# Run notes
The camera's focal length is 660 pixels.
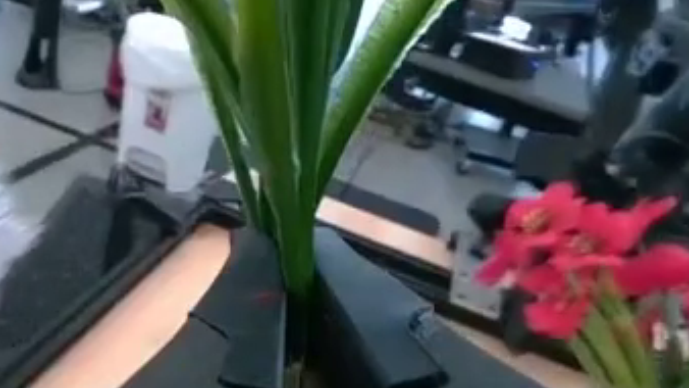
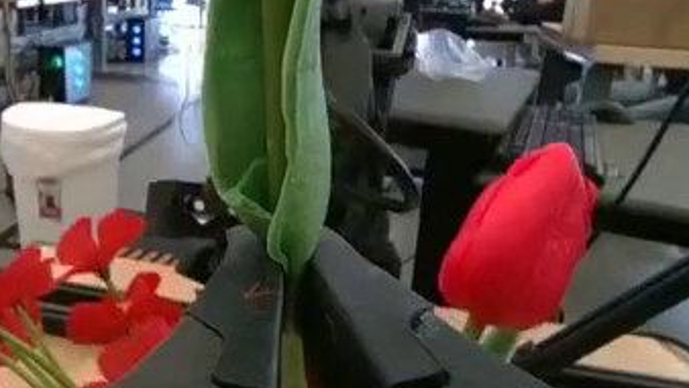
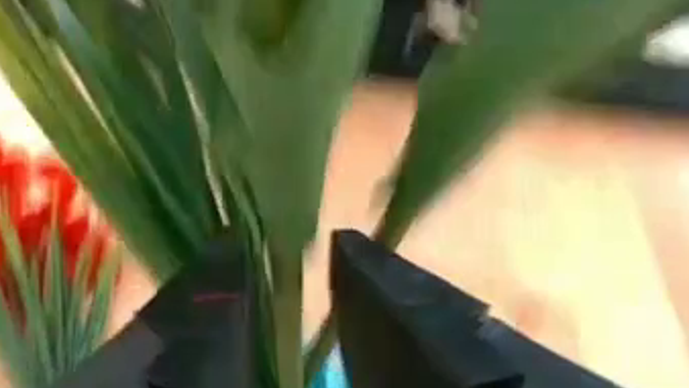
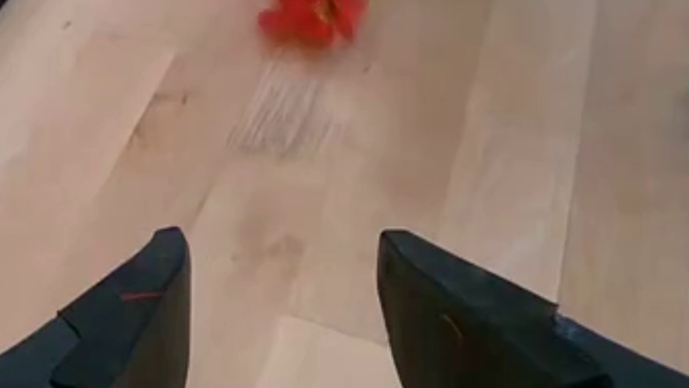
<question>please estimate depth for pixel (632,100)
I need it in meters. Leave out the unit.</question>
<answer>0.31</answer>
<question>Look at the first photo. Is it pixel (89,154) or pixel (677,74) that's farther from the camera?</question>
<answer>pixel (89,154)</answer>
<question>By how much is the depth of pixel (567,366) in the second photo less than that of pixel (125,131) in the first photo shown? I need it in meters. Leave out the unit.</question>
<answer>2.04</answer>
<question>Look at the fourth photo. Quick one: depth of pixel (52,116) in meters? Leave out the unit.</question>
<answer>0.30</answer>
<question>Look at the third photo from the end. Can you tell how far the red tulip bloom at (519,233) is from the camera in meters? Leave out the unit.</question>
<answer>0.16</answer>
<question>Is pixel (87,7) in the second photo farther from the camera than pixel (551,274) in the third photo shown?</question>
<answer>yes</answer>
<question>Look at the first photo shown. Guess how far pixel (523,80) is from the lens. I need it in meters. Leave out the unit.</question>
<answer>1.28</answer>
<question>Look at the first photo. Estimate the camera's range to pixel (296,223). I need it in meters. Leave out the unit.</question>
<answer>0.09</answer>
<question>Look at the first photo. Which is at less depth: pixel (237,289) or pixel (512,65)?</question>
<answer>pixel (237,289)</answer>
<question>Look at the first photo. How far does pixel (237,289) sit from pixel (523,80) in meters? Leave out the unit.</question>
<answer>1.26</answer>
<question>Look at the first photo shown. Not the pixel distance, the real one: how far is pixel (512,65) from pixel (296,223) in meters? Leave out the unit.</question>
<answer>1.22</answer>
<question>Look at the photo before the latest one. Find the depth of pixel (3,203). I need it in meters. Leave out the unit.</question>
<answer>0.31</answer>
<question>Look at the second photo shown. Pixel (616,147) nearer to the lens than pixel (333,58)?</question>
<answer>no</answer>
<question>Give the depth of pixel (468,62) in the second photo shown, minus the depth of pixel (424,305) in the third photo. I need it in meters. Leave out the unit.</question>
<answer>1.36</answer>
